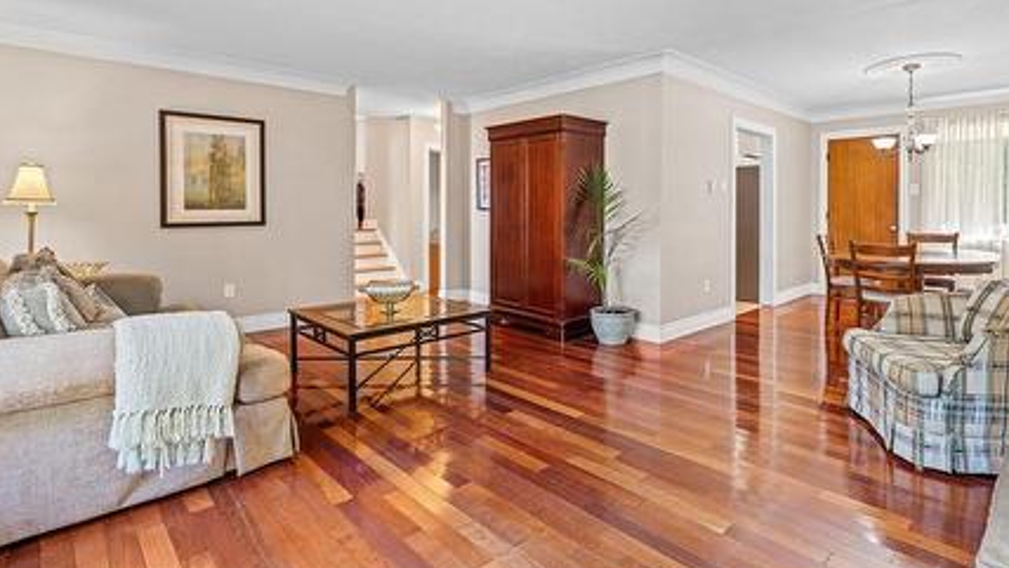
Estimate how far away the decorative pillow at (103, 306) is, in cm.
286.9
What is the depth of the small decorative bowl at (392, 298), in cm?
324.3
